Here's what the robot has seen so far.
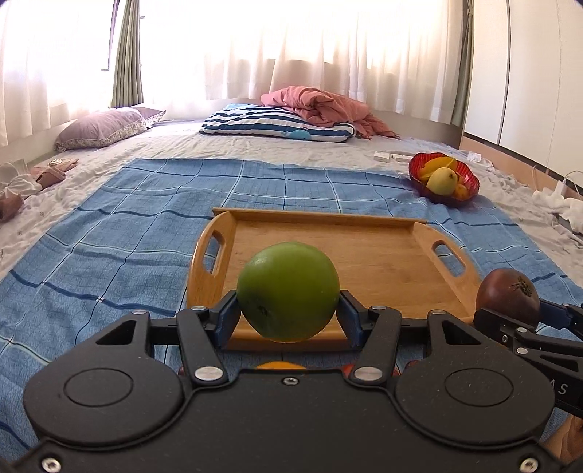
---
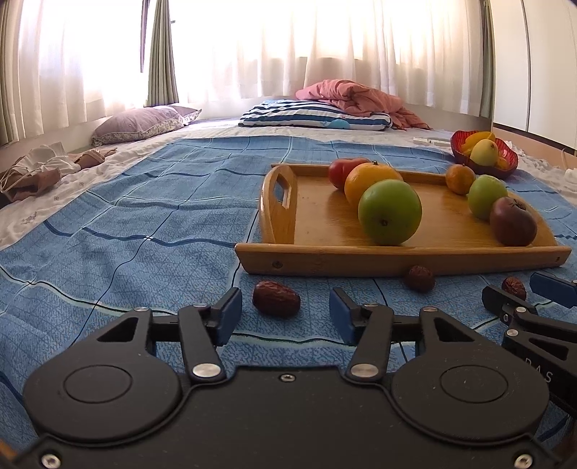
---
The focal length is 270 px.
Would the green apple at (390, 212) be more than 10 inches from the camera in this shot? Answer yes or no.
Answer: no
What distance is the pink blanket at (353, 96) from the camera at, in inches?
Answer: 42.8
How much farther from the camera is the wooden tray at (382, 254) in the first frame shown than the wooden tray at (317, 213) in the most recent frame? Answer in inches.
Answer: 3.3
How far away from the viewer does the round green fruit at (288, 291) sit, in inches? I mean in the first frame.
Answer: 4.8
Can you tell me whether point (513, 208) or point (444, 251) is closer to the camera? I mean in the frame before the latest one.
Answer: point (444, 251)
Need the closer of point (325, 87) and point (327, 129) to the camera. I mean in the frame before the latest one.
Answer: point (327, 129)
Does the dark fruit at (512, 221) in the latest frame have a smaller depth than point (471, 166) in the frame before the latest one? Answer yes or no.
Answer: yes
